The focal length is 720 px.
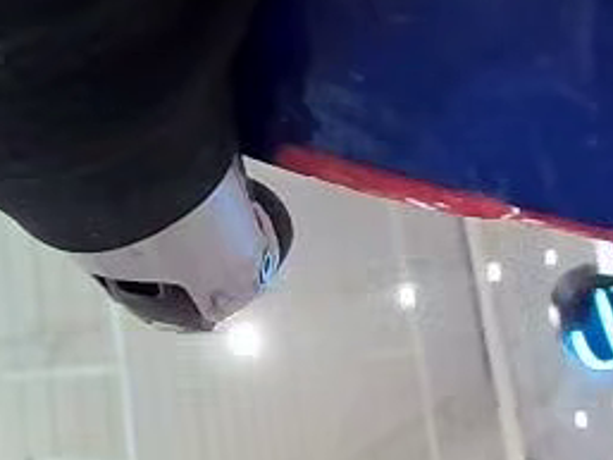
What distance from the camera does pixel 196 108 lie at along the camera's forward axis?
0.07 metres

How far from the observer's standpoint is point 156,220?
7.7 centimetres

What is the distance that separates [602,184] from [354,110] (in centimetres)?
2.4

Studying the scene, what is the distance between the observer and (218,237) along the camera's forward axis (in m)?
0.09

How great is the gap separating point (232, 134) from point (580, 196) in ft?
0.11

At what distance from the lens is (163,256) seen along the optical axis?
0.08 meters

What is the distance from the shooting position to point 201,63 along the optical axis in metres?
0.07

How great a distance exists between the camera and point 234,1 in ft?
0.22

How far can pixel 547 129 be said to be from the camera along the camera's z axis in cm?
6.5

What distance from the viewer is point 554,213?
0.07 meters

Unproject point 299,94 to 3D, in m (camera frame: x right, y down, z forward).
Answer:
(-0.001, -0.015, 0.076)

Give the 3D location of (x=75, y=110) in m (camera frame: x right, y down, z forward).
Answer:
(-0.020, -0.011, 0.061)

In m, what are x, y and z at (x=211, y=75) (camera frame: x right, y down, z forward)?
(-0.009, -0.015, 0.067)

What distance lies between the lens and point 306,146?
0.257 feet
